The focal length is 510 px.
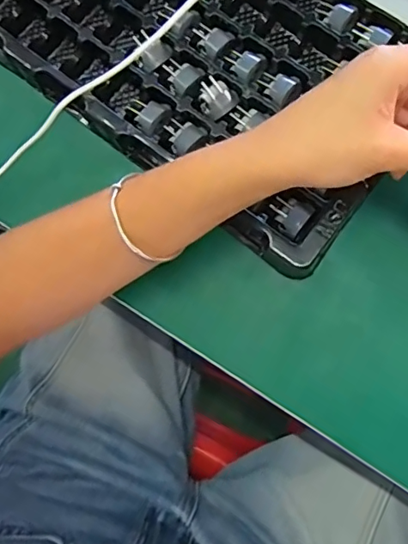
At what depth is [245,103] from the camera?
0.367m

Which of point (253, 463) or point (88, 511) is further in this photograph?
point (253, 463)

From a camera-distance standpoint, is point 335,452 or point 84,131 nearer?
point 84,131

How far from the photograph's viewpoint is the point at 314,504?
0.509 meters

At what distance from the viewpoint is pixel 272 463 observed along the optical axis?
54.2 cm

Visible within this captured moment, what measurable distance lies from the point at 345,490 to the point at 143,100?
40.0cm

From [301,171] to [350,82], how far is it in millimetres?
55

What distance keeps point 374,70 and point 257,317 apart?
18.9 cm

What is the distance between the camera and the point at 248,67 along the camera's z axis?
0.366 meters

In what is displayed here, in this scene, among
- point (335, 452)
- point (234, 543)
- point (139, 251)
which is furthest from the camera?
point (335, 452)

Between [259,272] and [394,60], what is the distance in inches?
6.84

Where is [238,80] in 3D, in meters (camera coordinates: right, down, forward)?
(0.026, -0.144, 0.366)

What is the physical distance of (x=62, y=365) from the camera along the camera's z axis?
1.745 feet

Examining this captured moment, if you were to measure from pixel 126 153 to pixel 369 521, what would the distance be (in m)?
0.392

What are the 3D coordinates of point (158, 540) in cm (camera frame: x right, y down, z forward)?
(-3.4, 21.4, 45.8)

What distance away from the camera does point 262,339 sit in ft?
1.220

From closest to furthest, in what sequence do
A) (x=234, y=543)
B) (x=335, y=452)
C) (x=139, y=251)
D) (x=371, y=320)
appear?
(x=139, y=251) < (x=371, y=320) < (x=234, y=543) < (x=335, y=452)

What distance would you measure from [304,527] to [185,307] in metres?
0.273

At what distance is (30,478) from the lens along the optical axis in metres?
0.506

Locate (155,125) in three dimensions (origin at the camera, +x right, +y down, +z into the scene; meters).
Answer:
(-0.036, -0.110, 0.373)

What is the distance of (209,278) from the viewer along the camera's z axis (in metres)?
0.366

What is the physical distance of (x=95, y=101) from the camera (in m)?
0.370

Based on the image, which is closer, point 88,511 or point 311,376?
point 311,376
